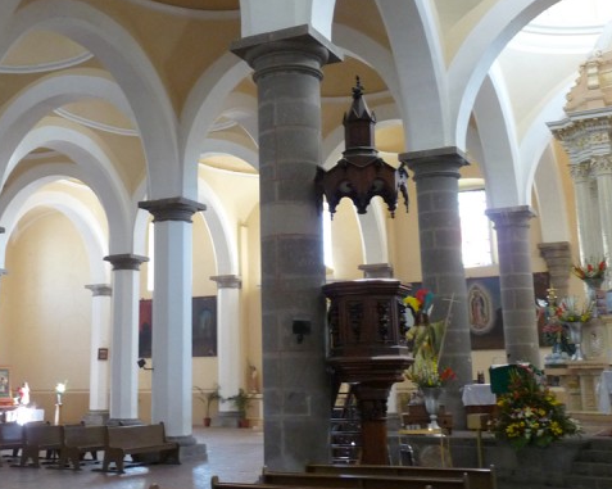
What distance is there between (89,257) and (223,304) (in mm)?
4885

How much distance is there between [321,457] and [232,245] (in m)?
16.4

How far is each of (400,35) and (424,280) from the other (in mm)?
3440

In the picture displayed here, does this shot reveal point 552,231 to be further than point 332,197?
Yes

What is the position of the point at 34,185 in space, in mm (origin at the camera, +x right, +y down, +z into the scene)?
(-6600, -1424, 20830)

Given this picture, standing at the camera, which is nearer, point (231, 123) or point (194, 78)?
point (194, 78)

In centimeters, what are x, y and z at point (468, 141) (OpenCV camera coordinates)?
(328, -208, 1775)

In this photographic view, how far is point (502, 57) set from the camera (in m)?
17.4

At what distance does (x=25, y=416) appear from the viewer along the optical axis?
2334cm

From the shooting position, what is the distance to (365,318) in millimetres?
7564

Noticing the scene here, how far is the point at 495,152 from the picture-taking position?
1663cm

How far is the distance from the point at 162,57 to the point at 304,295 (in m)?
6.76

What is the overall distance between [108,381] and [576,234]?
13.3m

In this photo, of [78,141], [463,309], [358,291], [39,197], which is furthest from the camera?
[39,197]

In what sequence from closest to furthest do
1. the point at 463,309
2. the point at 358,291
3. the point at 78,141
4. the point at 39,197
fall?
the point at 358,291 → the point at 463,309 → the point at 78,141 → the point at 39,197

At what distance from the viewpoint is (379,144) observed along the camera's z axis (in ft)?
72.4

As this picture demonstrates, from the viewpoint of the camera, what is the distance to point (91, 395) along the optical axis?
24.8 meters

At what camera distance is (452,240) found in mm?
12431

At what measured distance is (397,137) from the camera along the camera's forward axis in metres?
21.7

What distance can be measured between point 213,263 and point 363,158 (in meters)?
17.7

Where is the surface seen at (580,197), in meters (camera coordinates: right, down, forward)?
(4.98, -0.88, 16.20)

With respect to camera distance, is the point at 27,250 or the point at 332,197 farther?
the point at 27,250

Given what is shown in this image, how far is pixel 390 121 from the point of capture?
1748 centimetres
